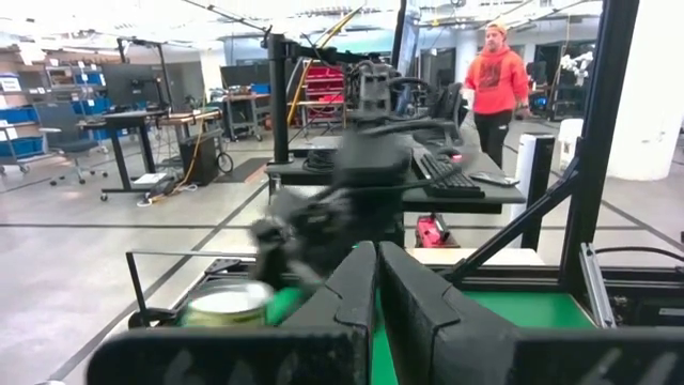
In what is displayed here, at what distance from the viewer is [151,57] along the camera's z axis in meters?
5.008

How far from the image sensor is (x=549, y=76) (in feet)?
15.978

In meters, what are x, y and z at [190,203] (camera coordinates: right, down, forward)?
(-1.706, 0.087, 3.814)

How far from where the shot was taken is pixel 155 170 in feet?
15.126

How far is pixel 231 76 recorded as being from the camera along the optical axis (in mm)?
5323

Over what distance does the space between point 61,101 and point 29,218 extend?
2.110 m

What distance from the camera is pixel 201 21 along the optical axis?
495.0 cm

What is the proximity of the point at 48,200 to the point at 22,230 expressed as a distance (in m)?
0.974

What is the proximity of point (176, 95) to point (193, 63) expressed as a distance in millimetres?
545

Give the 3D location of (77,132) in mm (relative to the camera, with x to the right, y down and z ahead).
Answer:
(-3677, -876, 4704)

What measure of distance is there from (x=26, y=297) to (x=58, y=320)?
0.474 metres

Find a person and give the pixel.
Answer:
[494,90]

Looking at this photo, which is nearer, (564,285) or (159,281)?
(564,285)

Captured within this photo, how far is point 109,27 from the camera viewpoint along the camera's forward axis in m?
4.838

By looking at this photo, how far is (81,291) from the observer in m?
2.305

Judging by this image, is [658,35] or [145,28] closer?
[658,35]

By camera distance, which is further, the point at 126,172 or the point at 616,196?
the point at 126,172

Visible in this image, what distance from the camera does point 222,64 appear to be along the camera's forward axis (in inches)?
205.12
